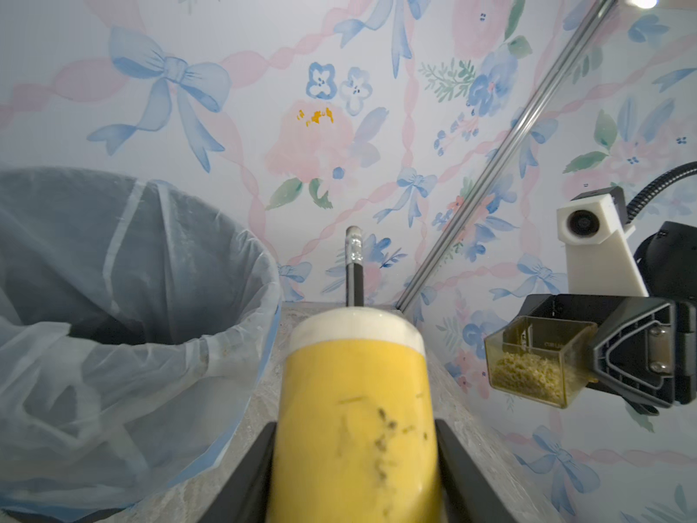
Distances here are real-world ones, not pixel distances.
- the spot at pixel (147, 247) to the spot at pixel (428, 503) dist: 395 mm
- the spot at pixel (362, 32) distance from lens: 504 mm
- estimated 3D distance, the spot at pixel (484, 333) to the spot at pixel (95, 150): 938 mm
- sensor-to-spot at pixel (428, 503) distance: 68 mm
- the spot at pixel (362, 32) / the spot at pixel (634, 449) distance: 932 mm
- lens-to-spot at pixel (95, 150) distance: 425 mm
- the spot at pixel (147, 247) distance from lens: 357 mm
